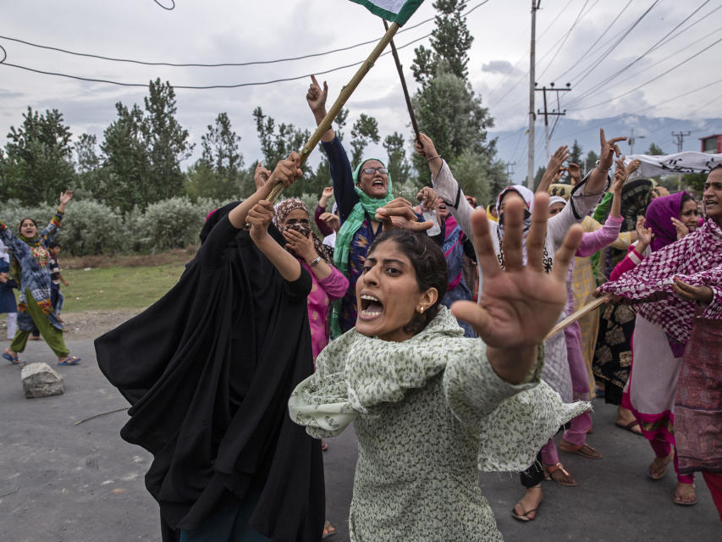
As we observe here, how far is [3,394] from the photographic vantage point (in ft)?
19.5

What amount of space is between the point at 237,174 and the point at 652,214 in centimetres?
5208

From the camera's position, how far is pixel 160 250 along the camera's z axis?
28.5 metres

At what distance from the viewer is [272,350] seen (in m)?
2.47

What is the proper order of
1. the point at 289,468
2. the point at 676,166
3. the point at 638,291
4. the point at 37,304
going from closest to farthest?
the point at 289,468, the point at 638,291, the point at 37,304, the point at 676,166

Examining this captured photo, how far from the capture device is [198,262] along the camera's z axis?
2.49 metres

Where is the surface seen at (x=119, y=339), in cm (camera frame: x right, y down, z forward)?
(-121, 34, 256)

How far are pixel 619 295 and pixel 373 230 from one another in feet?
5.42

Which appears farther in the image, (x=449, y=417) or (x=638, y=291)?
(x=638, y=291)

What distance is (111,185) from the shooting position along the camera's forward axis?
124 ft

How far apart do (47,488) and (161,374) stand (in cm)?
212

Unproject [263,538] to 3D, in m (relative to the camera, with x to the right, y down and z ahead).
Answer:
(-0.46, 1.26, 2.42)

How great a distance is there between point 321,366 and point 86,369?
625cm

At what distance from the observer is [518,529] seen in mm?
3205

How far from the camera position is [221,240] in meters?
2.43

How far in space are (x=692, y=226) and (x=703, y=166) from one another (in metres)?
5.60

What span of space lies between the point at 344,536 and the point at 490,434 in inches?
80.7

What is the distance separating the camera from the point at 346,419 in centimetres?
165

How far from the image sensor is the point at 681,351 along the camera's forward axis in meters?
3.66

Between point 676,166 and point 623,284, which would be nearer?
point 623,284

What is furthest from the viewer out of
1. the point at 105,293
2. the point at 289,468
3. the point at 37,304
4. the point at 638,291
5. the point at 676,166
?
the point at 105,293

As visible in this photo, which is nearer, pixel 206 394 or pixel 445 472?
pixel 445 472

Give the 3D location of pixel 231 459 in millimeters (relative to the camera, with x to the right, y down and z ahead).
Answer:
(-574, 834, 2273)
